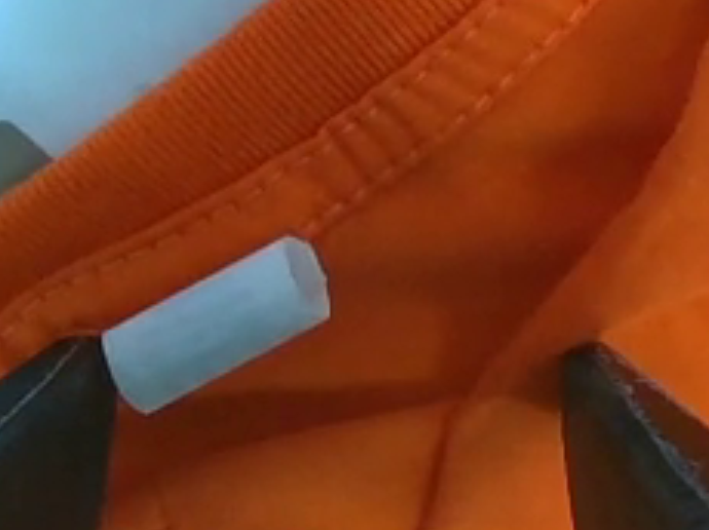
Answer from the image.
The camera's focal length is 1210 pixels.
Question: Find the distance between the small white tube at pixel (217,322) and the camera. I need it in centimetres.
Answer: 13.8 cm.

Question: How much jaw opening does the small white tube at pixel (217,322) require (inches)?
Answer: 0.4 in.

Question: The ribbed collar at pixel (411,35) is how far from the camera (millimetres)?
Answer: 137 mm.

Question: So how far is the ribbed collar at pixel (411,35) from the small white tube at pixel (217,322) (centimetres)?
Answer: 4.0 cm.

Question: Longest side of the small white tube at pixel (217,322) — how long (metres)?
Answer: 0.027 m.

